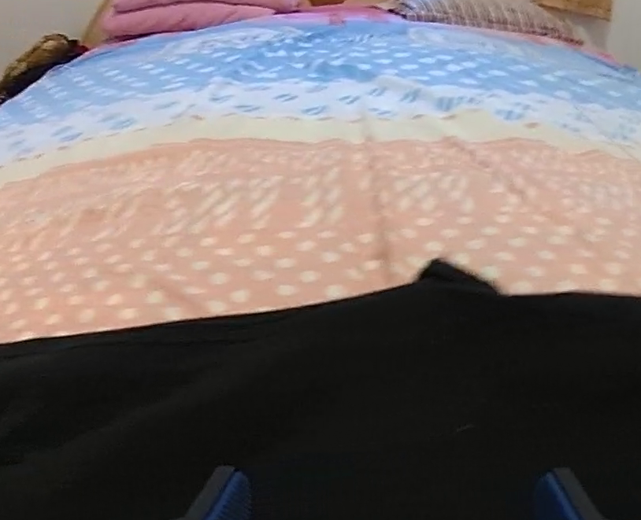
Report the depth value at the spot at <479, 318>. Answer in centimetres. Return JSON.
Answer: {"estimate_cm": 18.5}
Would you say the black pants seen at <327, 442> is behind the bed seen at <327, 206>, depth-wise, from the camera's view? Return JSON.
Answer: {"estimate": false}
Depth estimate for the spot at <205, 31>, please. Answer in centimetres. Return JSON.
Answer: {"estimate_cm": 112.4}
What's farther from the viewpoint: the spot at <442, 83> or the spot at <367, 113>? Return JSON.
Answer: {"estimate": "spot at <442, 83>"}
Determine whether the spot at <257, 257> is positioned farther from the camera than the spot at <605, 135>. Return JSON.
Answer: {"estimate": false}
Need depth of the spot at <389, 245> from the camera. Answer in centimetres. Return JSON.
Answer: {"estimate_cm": 27.1}
